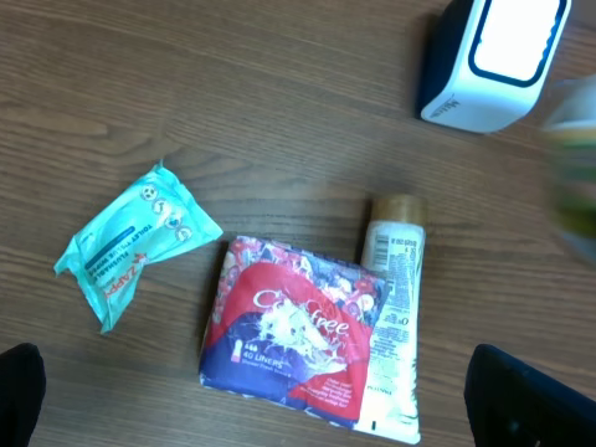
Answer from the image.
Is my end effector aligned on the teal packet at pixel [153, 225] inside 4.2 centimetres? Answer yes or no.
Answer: No.
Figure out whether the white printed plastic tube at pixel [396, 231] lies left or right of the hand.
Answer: From what I can see, right.
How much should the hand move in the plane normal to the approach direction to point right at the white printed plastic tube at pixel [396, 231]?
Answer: In the gripper's own frame, pointing the fingers straight at the white printed plastic tube at pixel [396, 231] calls for a shift of 0.127 metres to the right and 0.082 metres down.
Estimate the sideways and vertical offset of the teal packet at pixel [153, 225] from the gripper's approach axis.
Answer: The in-plane displacement from the gripper axis to the teal packet at pixel [153, 225] amounts to 0.076 metres to the left and 0.072 metres down.
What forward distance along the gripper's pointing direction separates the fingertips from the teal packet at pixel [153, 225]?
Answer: The teal packet at pixel [153, 225] is 0.225 metres ahead.
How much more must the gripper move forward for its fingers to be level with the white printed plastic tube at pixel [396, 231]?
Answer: Looks like 0.233 metres.
